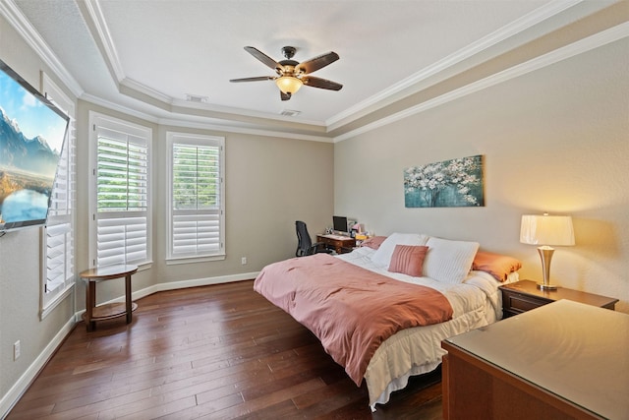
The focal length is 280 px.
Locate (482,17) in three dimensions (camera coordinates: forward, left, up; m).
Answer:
(2.36, -1.39, 1.60)

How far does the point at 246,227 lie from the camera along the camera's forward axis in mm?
5203

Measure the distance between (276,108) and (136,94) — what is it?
76.8 inches

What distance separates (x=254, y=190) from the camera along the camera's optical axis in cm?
525

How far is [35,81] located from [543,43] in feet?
14.3

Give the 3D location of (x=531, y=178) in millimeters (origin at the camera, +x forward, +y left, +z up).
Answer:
(2848, -2170, 315)

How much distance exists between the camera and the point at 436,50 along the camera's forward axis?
2.87 metres

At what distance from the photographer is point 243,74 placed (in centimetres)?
337

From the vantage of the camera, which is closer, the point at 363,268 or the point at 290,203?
the point at 363,268

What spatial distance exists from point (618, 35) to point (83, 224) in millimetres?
5619

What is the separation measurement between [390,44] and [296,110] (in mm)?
2193

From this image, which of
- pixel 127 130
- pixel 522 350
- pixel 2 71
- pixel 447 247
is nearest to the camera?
pixel 522 350

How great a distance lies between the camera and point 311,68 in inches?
103

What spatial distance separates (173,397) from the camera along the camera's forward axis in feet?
6.82

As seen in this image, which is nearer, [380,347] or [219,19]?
[380,347]

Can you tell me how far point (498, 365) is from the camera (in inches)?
34.4

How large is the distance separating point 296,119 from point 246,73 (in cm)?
186

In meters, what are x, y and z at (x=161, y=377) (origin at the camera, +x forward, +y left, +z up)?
(2.33, 1.25, -1.37)

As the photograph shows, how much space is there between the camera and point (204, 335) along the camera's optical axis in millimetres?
3057

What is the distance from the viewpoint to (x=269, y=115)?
194 inches

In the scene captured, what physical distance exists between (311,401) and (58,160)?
2785mm

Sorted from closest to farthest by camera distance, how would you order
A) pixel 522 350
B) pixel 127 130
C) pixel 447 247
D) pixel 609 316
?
1. pixel 522 350
2. pixel 609 316
3. pixel 447 247
4. pixel 127 130
